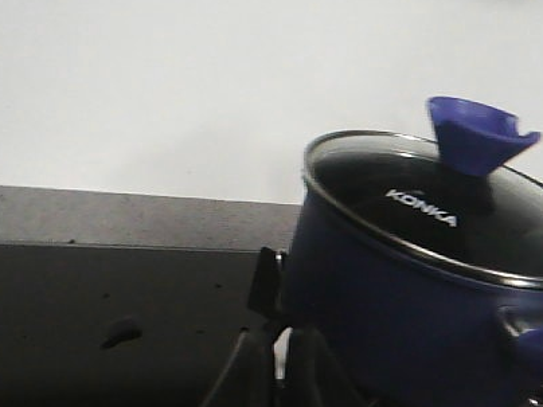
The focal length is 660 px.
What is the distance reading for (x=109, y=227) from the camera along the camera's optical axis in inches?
21.52

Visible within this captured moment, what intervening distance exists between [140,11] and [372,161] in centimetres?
26.2

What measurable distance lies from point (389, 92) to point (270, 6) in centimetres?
14.6

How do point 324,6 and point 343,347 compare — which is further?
point 324,6

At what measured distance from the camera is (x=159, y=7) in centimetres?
52.9

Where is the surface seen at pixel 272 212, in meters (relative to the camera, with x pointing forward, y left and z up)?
(0.630, -0.001, -0.009)

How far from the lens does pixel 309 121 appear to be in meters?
0.62

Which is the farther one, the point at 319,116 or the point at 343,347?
the point at 319,116

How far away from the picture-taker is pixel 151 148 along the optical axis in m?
0.59

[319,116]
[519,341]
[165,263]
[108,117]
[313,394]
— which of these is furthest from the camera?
[319,116]

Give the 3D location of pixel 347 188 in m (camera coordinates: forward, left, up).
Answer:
(0.333, -0.038, 0.007)

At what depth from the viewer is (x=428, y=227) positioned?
0.999ft

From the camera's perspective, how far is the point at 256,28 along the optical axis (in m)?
0.56

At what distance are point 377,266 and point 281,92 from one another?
31.9 cm

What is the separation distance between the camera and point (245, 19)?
0.55 m

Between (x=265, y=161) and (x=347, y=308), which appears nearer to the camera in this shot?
(x=347, y=308)

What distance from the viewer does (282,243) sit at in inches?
22.98

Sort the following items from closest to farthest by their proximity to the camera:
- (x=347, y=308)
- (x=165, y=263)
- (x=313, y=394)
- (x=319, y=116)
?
(x=313, y=394) → (x=347, y=308) → (x=165, y=263) → (x=319, y=116)

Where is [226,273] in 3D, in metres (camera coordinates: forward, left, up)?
(0.520, 0.035, -0.055)

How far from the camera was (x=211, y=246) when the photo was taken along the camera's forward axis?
0.56 m

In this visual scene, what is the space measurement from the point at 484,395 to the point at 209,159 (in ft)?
1.17

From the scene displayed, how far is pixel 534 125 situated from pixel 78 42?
0.46 metres

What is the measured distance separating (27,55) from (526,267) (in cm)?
40.5
